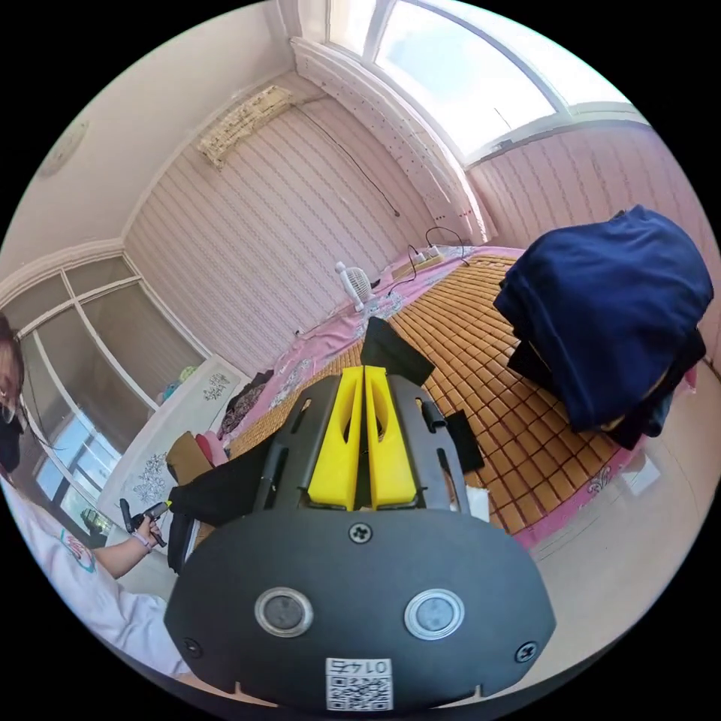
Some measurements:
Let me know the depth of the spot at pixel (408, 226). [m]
Roughly 1.657 m
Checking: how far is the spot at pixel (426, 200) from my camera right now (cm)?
Roughly 146.0 cm
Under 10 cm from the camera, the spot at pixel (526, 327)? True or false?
False
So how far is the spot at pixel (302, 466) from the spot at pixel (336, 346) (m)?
Roughly 1.003 m
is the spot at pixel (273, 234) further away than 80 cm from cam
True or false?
True
